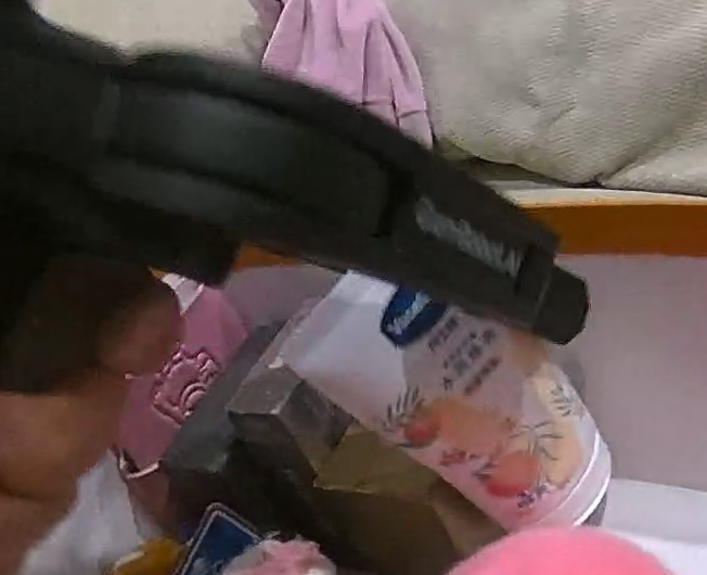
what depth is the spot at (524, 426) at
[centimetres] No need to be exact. It's about 21 centimetres away.
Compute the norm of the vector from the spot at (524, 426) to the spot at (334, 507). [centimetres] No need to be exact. Around 8 centimetres.
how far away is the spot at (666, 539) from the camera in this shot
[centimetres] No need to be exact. The spot at (666, 539) sits about 24 centimetres away.
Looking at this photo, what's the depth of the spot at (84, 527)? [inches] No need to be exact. Roughly 11 inches.
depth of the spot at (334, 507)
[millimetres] The spot at (334, 507) sits about 251 millimetres away.
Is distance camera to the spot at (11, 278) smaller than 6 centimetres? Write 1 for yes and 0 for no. 0
